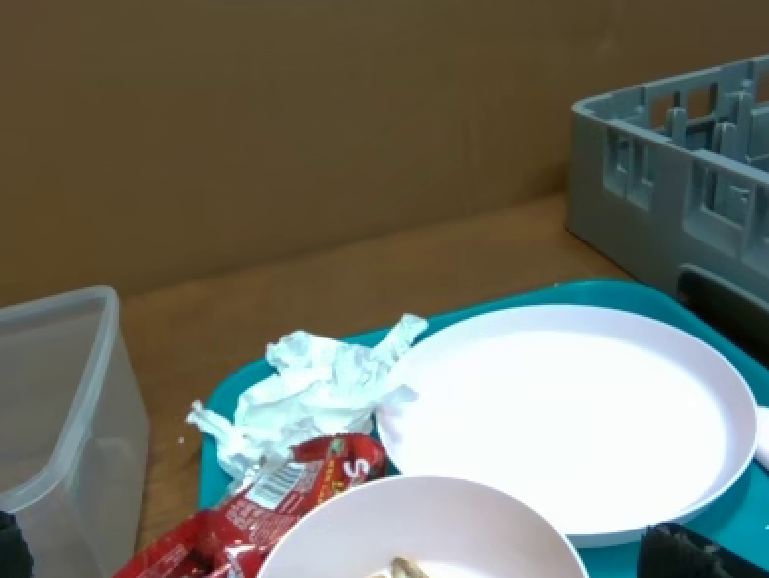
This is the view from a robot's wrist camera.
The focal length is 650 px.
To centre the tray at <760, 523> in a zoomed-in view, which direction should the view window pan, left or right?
right
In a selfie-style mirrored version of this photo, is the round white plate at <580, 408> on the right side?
no
